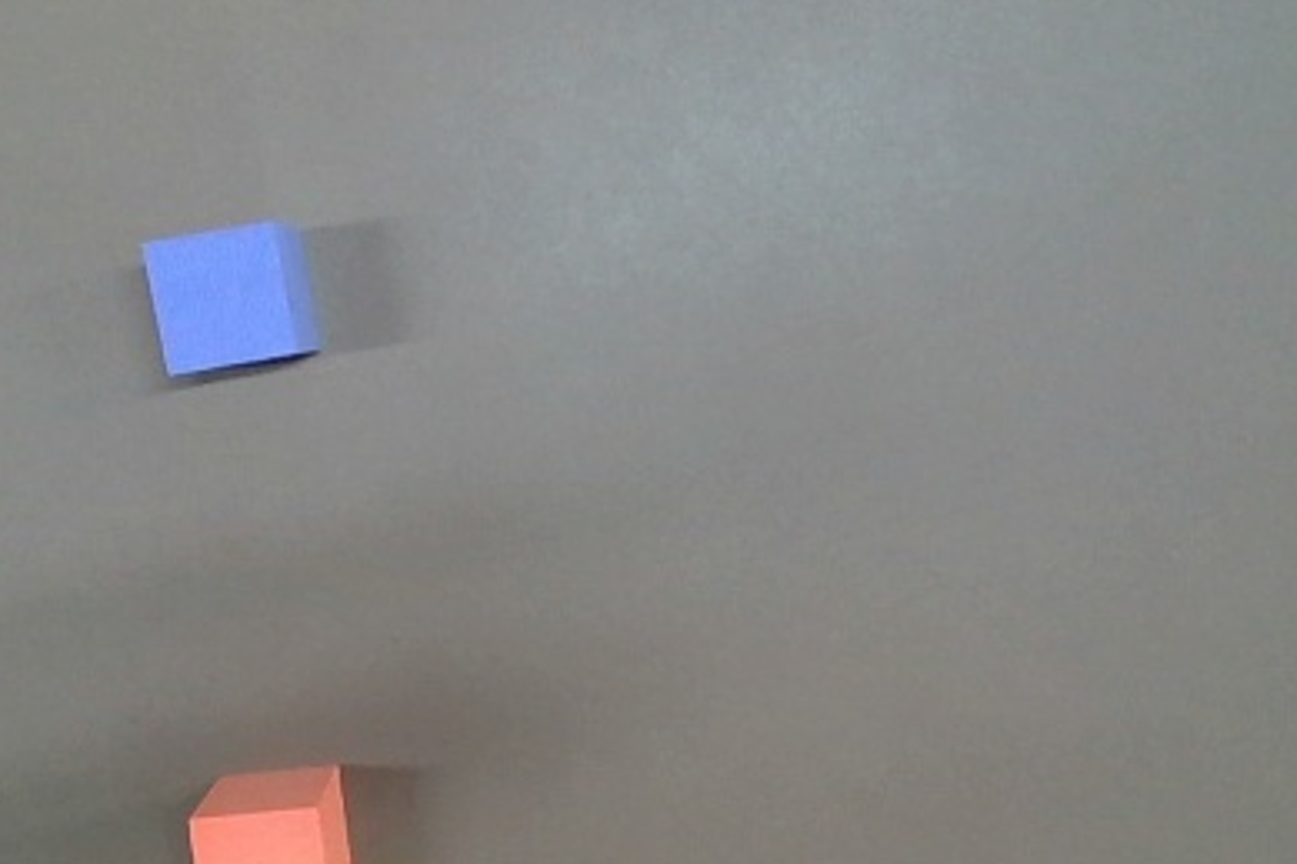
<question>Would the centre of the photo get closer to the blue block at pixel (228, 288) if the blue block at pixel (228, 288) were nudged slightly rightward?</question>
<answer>Yes.</answer>
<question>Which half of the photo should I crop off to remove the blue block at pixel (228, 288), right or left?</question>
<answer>Left.</answer>
